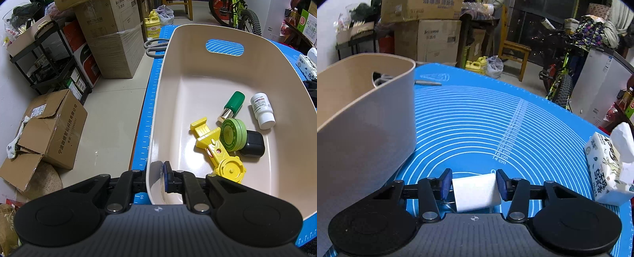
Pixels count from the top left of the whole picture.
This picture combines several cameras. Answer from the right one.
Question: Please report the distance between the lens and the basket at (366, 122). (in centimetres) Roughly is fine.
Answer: The depth is 9 centimetres.

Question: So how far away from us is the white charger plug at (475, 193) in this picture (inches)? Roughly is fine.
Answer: 5 inches or so.

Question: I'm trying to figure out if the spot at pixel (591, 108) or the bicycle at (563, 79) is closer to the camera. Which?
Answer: It looks like the bicycle at (563, 79) is nearer.

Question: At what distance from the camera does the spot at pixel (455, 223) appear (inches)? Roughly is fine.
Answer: Approximately 2 inches.

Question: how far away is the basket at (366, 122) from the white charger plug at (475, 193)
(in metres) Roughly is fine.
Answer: That's roughly 0.10 metres.

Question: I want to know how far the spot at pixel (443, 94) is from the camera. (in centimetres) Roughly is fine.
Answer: Depth: 31 centimetres.

